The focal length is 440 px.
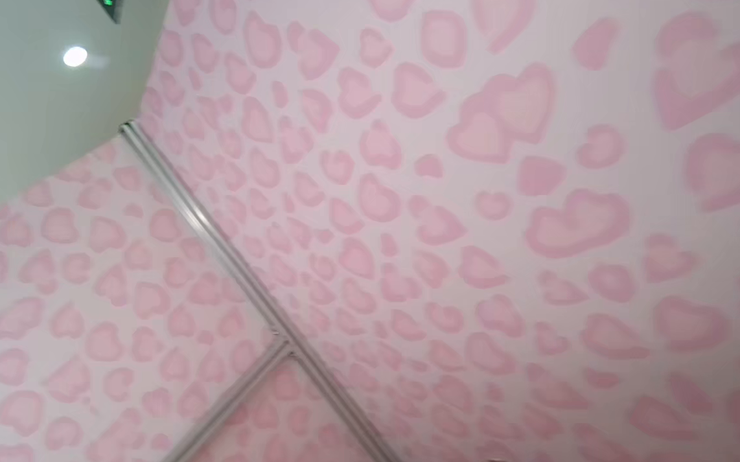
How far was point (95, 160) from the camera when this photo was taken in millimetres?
808

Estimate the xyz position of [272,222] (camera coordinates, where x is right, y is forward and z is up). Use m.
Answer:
(-0.189, 0.809, 0.014)

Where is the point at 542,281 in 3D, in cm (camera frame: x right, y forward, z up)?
(19.6, 57.6, -6.0)

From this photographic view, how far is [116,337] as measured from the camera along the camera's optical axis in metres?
0.72

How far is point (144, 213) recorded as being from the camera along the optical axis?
2.730 ft

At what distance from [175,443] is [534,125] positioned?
2.406 ft

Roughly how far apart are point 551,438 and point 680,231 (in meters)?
0.36

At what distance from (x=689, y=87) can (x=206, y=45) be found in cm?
58.5

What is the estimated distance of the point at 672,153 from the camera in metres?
0.45

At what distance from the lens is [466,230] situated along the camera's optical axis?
59.8 centimetres

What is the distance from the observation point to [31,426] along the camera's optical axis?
0.60 metres

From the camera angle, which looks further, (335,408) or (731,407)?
(335,408)

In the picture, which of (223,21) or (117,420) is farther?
(117,420)

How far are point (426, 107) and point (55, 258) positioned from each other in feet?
2.25

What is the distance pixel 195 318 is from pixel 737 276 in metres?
0.77

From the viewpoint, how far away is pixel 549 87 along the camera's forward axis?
0.47 metres

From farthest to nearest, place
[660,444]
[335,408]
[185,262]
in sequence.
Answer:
[335,408] → [185,262] → [660,444]

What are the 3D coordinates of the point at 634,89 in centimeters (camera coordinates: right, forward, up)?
(21.2, 43.8, 10.8)

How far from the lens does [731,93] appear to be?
1.346 feet

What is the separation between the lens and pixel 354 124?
0.61 meters

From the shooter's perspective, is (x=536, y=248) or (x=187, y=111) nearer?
(x=536, y=248)

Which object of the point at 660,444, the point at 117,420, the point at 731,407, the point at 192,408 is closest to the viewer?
the point at 731,407

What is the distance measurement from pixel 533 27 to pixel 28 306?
32.39 inches
